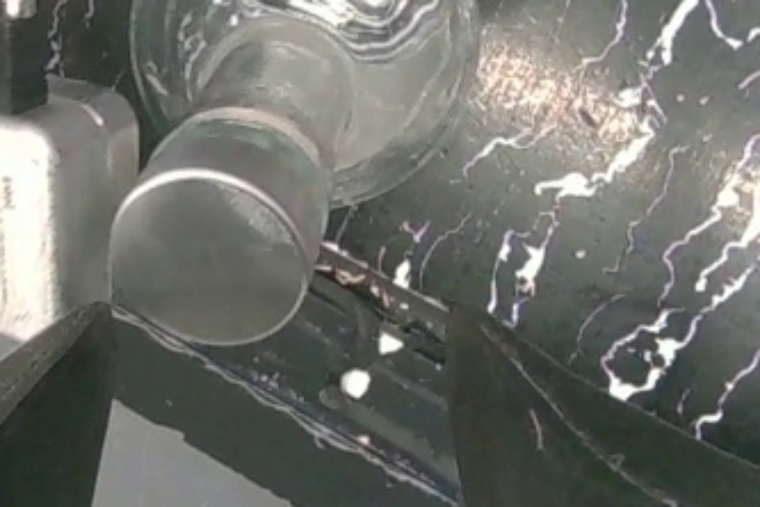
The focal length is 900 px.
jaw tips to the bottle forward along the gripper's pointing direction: 8 cm
